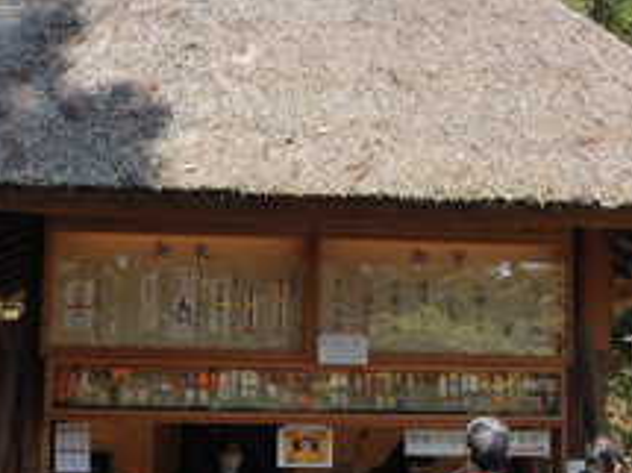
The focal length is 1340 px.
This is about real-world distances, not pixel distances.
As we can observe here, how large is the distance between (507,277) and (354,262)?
35.9 inches

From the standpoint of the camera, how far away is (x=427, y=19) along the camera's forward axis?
857cm

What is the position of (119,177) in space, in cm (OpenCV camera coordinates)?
(-100, -30, 692)

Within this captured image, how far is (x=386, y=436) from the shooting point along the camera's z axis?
9703 mm

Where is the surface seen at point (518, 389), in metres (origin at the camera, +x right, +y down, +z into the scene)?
(1.20, 0.90, 7.86)

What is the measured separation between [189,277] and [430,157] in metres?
1.56

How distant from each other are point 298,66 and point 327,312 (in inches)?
57.7

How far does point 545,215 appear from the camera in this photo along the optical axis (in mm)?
7234

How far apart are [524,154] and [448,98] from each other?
2.19 ft

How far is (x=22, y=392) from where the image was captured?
7.61m

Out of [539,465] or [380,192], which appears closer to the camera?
[380,192]

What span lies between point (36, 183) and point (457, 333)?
8.34ft

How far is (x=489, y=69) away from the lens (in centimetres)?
820

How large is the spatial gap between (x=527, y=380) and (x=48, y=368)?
108 inches

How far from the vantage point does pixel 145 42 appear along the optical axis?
26.6 ft

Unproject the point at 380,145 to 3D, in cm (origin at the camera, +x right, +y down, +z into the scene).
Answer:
(36, -50, 735)

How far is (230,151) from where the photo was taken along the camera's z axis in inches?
283

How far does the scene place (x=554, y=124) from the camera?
7.73 meters

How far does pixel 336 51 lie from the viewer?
8098mm

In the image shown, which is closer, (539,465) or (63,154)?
(63,154)
